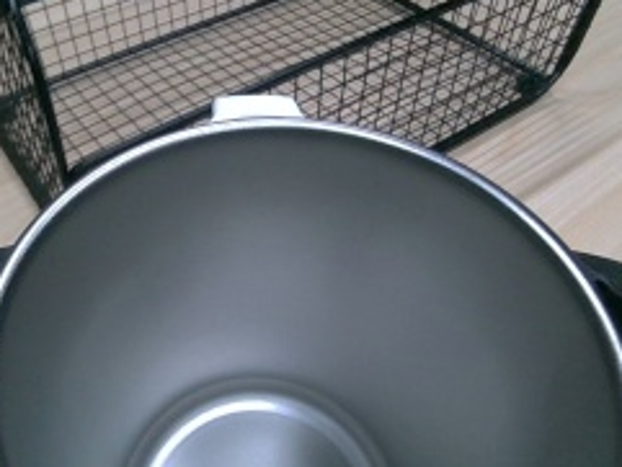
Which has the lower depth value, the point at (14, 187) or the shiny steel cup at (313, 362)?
The shiny steel cup at (313, 362).

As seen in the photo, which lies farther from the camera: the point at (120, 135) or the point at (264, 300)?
The point at (120, 135).

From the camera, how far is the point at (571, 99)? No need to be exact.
16 inches.

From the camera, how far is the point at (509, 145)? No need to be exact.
14 inches.

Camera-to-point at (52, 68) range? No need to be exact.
15 inches.

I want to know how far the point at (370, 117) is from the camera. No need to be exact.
14 inches.

